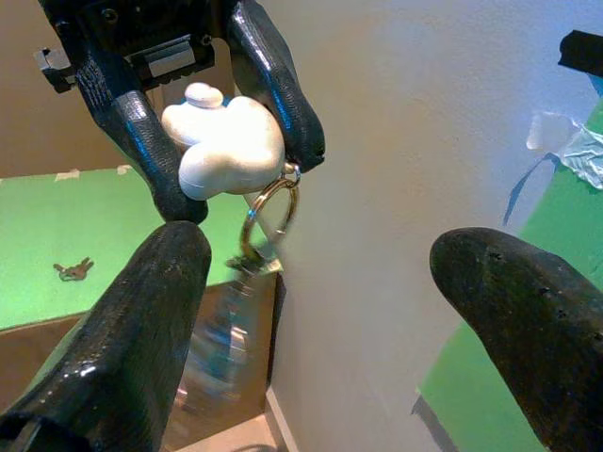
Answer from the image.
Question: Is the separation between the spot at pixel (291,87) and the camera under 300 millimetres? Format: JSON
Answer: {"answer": true}

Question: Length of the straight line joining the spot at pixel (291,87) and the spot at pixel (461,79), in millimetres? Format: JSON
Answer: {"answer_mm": 237}

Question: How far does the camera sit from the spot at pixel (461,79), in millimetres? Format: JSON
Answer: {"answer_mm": 307}

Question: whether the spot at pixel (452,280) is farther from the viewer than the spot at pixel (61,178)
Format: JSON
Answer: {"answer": false}

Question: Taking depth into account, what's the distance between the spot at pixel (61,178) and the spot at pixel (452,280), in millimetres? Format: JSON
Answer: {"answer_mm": 937}

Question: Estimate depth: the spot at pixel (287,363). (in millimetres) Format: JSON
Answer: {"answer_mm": 807}

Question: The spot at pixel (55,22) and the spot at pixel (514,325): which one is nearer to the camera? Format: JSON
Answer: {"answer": "spot at pixel (514,325)"}

